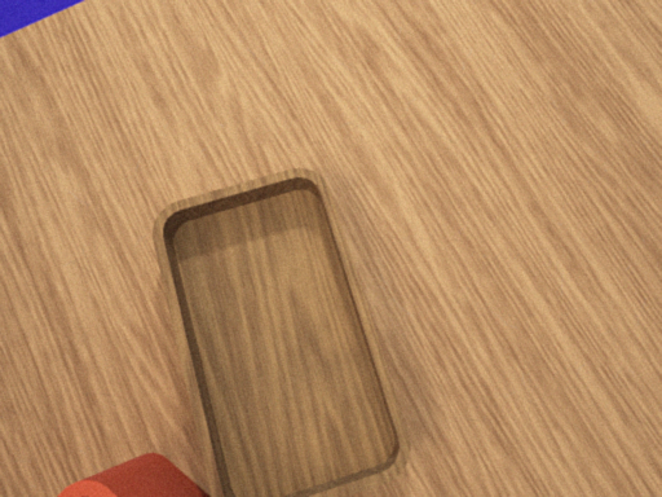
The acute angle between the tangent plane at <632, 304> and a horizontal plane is 0°.
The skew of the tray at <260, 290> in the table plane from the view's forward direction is 16°.
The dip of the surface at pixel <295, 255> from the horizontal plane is 0°.
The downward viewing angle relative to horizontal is 76°.
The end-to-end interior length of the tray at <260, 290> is 18.0 centimetres.
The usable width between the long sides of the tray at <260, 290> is 10.1 centimetres.
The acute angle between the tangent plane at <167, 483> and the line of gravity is 0°.
